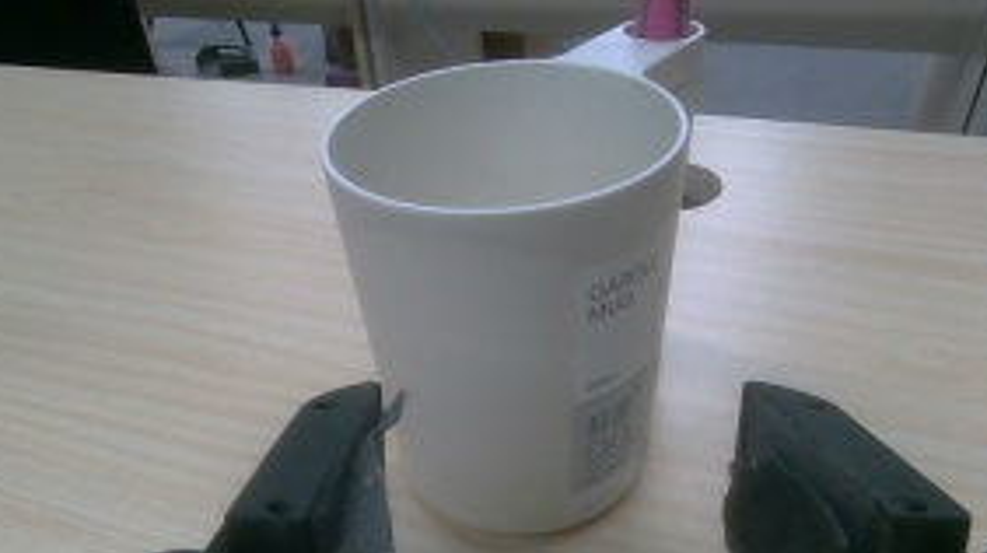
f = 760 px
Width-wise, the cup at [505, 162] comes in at 7 cm.
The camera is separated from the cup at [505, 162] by 19 cm.
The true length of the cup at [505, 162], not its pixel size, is 12 cm.
